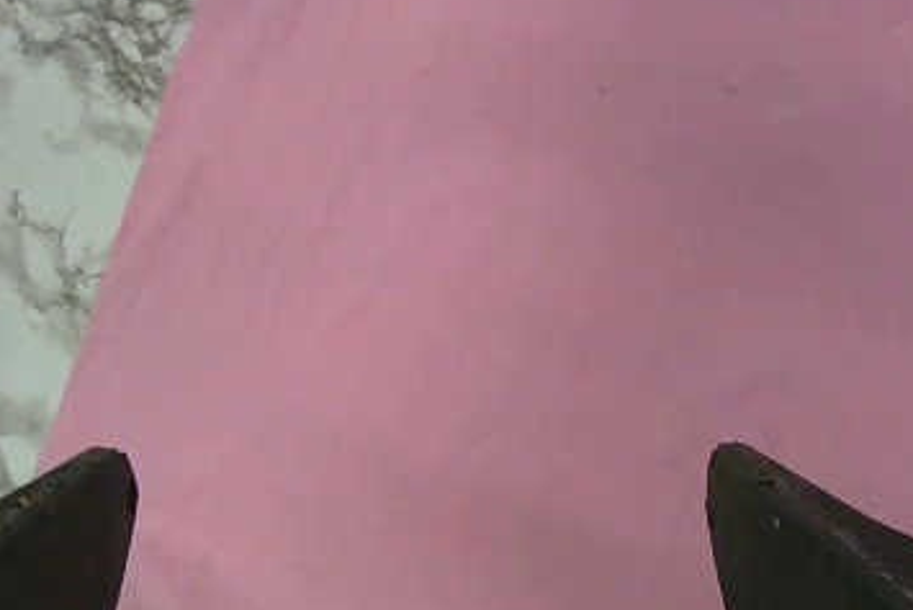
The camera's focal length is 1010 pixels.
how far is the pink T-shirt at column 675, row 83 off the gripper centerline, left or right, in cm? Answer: My estimate is 8.3 cm to the right.
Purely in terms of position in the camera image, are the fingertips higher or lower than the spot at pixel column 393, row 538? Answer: The fingertips are higher in the camera image.
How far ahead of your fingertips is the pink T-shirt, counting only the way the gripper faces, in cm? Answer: It's 20.9 cm.
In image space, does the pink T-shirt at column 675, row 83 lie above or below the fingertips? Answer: The pink T-shirt at column 675, row 83 appears above the fingertips in the frame.
